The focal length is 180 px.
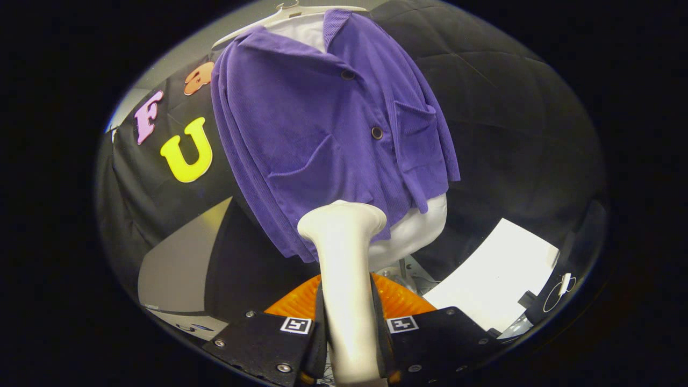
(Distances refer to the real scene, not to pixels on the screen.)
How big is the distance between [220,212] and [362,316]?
33.5 centimetres

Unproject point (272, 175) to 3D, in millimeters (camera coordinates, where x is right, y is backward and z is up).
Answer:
(-117, -253, 45)

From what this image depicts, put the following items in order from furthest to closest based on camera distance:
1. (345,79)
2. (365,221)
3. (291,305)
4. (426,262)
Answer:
(426,262), (345,79), (365,221), (291,305)

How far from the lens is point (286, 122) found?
231 mm

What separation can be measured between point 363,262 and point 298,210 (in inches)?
7.83

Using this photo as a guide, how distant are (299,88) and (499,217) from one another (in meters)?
0.944

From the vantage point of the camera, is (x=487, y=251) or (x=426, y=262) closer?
(x=487, y=251)

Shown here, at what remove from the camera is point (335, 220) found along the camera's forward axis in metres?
0.152

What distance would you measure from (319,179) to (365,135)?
10.8 cm

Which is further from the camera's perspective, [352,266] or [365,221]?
[365,221]

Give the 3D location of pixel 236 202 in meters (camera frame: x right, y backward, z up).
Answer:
(-0.263, -0.357, -0.005)

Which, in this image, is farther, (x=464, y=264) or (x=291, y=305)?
(x=464, y=264)

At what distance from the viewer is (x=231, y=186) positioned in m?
0.713

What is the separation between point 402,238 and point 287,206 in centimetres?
24.4

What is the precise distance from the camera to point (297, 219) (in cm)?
30.2

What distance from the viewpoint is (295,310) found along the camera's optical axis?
7.9 cm

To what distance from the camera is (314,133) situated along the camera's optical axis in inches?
9.80

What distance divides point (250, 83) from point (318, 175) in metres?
0.217

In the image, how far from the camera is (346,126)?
254 millimetres

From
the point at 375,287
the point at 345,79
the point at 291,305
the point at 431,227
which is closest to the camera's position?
the point at 291,305

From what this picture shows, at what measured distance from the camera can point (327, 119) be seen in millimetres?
246

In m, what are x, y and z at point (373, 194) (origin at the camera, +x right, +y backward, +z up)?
(0.042, -0.291, 0.011)

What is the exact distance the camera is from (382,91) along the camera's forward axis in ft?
0.786
